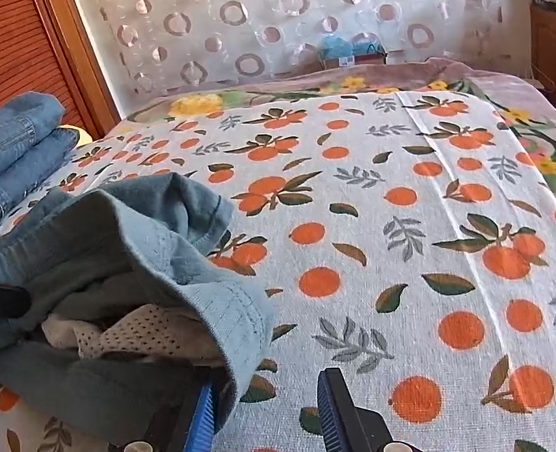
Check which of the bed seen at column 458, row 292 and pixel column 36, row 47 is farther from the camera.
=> pixel column 36, row 47
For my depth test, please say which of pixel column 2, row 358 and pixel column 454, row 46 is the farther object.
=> pixel column 454, row 46
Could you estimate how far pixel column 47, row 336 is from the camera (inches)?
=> 7.3 in
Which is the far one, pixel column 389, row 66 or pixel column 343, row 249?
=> pixel column 389, row 66
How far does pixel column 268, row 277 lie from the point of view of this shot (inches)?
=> 7.9 in
